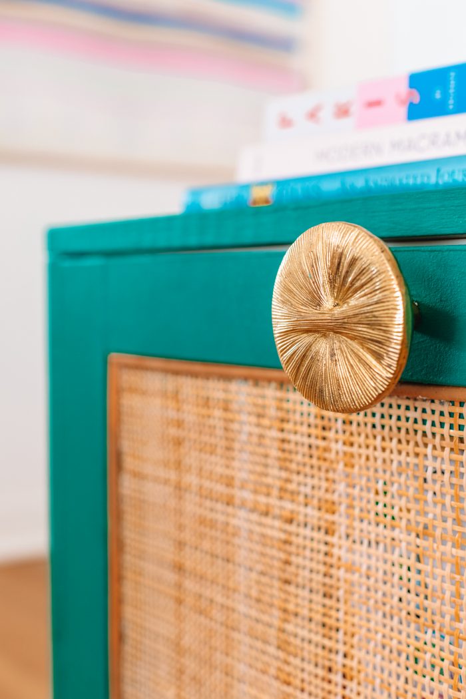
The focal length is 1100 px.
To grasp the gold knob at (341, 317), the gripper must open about 5 centimetres.
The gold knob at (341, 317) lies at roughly 29 centimetres from the camera.
